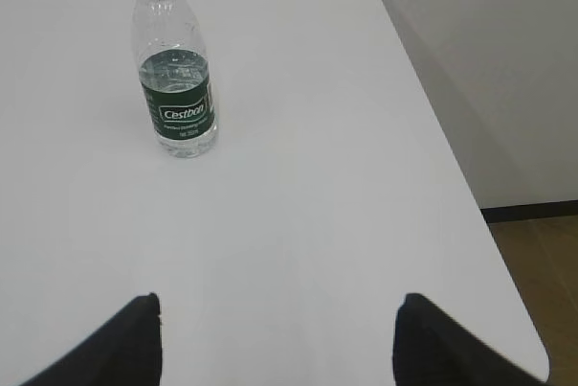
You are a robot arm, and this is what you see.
fingertip advance needed to reach the bottle: 28.5 centimetres
lateral correction for the bottle: left
up-down alignment to the bottle, tool frame: up 1.3 centimetres
